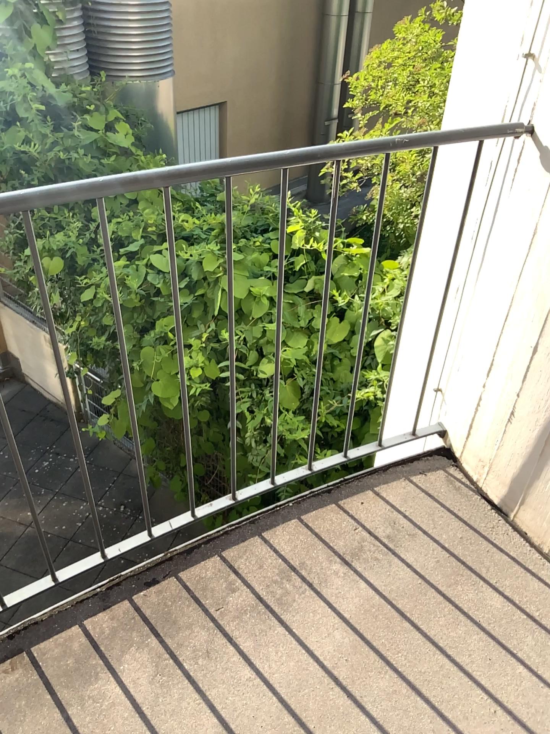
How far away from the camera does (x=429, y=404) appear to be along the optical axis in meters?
2.14

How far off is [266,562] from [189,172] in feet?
3.39

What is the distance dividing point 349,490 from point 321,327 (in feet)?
1.86

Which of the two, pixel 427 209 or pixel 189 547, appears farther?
pixel 427 209

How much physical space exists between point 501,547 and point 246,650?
771mm

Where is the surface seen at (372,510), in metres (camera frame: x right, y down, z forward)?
(0.28, 0.43, 1.81)

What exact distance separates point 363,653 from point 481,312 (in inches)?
37.7

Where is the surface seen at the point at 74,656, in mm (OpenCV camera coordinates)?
(-469, 678, 1424)

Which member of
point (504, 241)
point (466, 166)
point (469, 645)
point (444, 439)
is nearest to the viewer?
point (469, 645)

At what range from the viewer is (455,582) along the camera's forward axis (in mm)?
1633

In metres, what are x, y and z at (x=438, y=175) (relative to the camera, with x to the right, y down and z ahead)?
(0.52, -0.61, 1.97)

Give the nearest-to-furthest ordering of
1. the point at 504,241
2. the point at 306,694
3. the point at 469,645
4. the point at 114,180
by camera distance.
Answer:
the point at 114,180 < the point at 306,694 < the point at 469,645 < the point at 504,241

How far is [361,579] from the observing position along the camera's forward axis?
1627 millimetres

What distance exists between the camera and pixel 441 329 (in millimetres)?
2004

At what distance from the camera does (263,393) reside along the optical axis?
406 cm

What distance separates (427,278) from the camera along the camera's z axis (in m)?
2.09

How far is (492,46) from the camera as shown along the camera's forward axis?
5.21 feet

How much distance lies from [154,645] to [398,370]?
1.33 metres

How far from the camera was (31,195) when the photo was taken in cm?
103

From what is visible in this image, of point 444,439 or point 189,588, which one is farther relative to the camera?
point 444,439

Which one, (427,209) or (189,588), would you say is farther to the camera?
(427,209)

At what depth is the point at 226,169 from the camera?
3.86 feet

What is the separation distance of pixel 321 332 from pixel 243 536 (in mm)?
767
